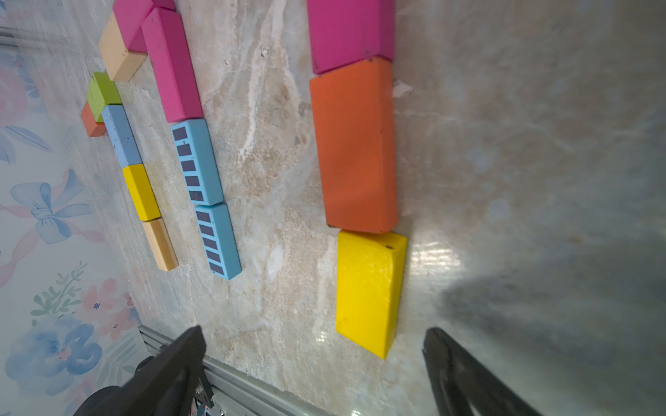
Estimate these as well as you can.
[INFO] fingertips to the pink block at x=352, y=26 along approach axis (m): 0.036
[INFO] the tan block at x=123, y=61 lateral offset relative to the gripper (m; positive means left): 0.166
[INFO] lateral and vertical fingertip move to the orange block at x=352, y=91 (m; count left and up as positive): [-0.012, 0.085]
[INFO] the pink block at x=352, y=26 side relative to gripper (left/right): right
